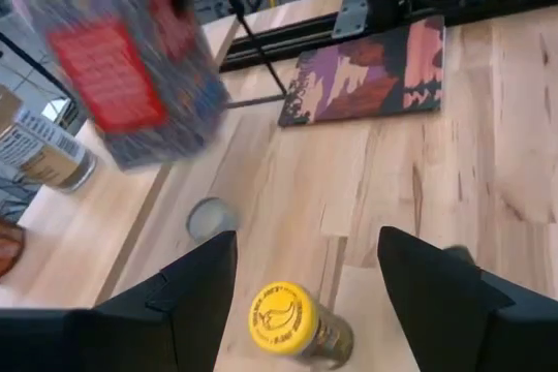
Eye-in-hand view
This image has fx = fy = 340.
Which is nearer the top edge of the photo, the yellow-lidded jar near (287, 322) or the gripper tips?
the gripper tips
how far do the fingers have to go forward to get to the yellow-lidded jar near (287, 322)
8.1 cm
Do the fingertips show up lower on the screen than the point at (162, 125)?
yes
